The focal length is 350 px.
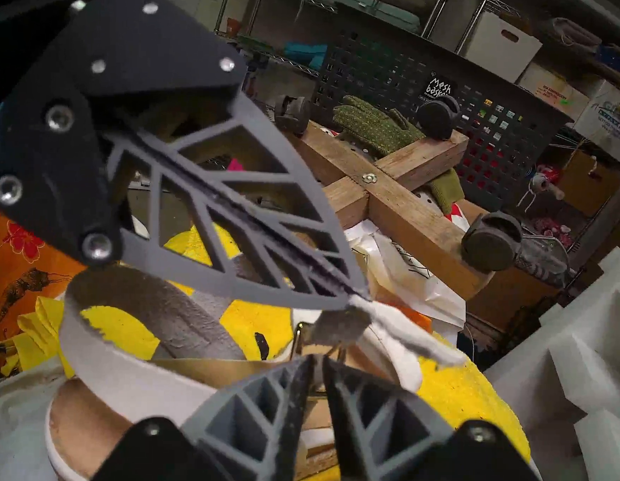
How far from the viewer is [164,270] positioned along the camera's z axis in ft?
0.28

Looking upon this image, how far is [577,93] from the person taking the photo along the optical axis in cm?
163.0

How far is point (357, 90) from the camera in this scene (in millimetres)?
689

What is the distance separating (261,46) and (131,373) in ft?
7.92

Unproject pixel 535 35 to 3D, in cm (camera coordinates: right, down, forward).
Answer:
(118.7, -110.7, 162.9)

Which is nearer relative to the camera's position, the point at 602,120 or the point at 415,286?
the point at 415,286

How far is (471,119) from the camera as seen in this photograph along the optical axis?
2.103 ft

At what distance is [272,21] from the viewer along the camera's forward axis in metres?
2.21

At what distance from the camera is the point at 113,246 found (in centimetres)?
7.8

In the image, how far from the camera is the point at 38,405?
15.2cm

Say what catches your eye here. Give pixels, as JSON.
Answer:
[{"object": "thin white strap", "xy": [395, 334]}]

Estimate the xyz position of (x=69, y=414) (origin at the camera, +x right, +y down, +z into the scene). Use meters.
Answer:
(-0.079, 0.055, 0.097)

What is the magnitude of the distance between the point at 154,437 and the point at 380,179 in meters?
0.36

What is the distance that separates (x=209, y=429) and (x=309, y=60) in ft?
7.69

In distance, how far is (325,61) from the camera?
2.240ft

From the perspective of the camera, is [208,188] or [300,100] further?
[300,100]

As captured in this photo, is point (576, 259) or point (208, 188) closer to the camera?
point (208, 188)

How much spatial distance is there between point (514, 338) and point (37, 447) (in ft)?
6.46
